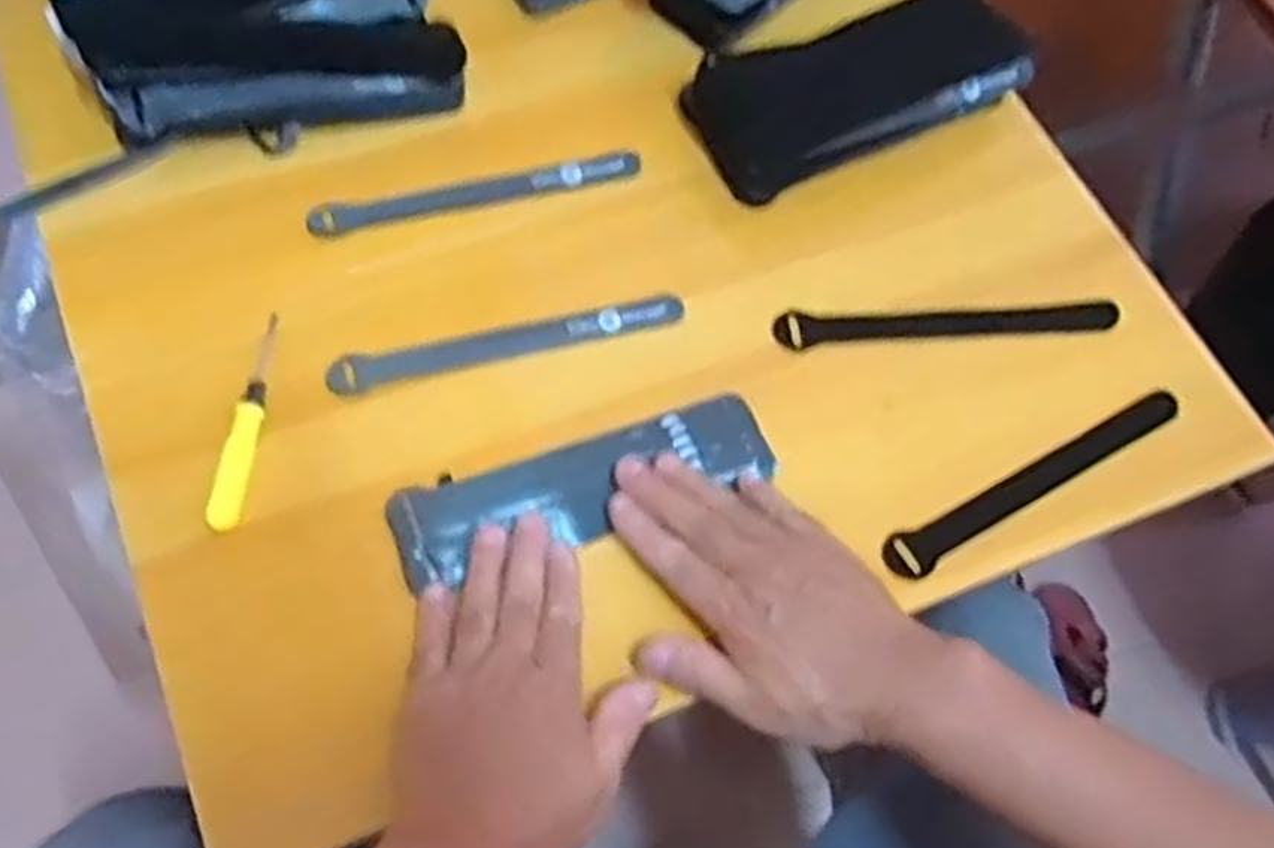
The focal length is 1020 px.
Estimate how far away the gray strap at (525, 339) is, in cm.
56.9
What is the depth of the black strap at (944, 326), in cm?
59.2
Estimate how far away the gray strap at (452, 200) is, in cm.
60.9
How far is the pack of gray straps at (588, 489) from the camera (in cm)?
53.2
